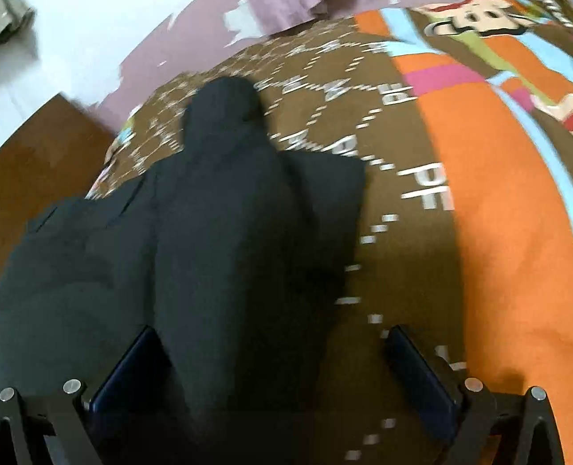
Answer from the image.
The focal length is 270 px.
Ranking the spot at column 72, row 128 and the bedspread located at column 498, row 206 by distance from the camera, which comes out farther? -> The spot at column 72, row 128, by depth.
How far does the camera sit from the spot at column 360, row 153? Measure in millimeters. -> Close to 167 mm.
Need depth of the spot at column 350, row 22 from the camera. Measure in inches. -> About 19.7 in from the camera.
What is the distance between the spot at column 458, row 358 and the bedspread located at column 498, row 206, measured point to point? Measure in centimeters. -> Approximately 7.5 cm.
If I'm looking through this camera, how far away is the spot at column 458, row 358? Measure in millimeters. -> I'd say 79 mm.
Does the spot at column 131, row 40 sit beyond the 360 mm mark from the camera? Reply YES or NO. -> YES
